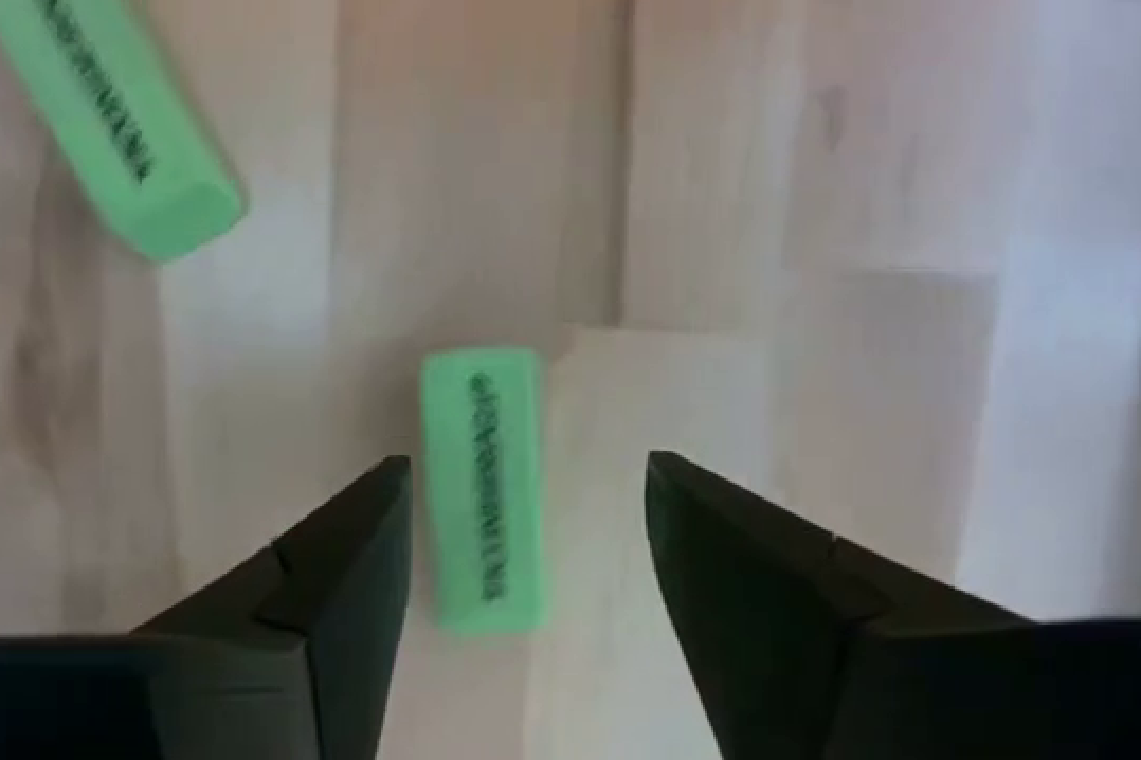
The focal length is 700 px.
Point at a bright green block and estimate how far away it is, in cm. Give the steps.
Pixel: (153, 176)
Edges: (58, 141), (167, 76)
Size in pixels = √((167 - 58)² + (141 - 76)²) = 127 px
True size ≈ 2.2 cm
Distance from the camera = focal length × true size / size in pixels = 700 × 2.2 / 127 = 12.1 cm
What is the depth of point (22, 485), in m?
0.139
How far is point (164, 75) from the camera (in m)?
0.123
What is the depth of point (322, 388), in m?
0.137
